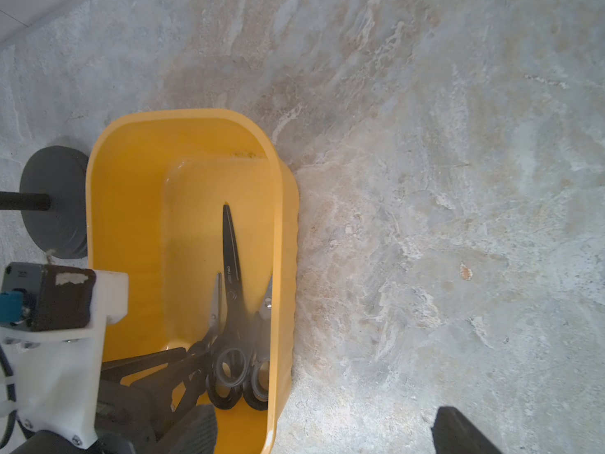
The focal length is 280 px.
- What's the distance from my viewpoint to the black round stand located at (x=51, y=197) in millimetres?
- 296 millimetres
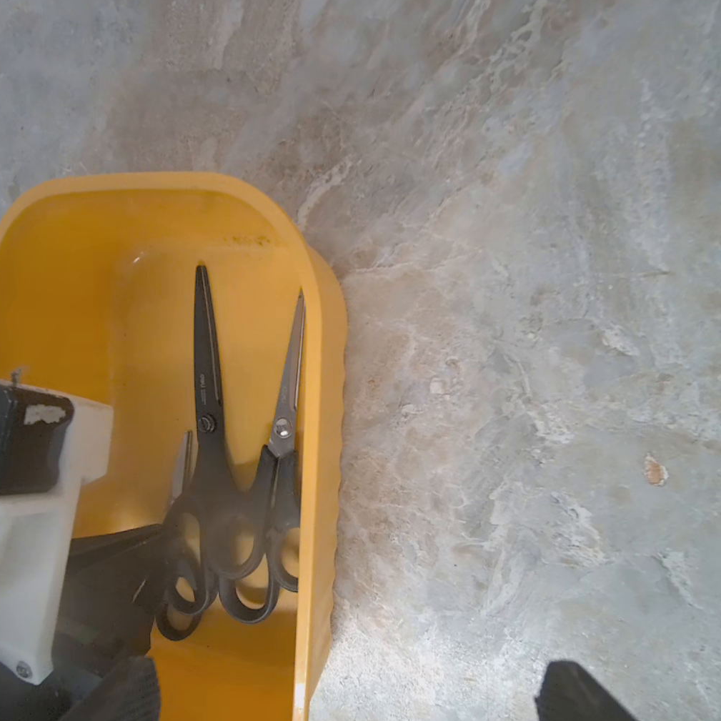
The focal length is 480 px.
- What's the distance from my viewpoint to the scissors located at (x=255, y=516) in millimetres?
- 261 millimetres
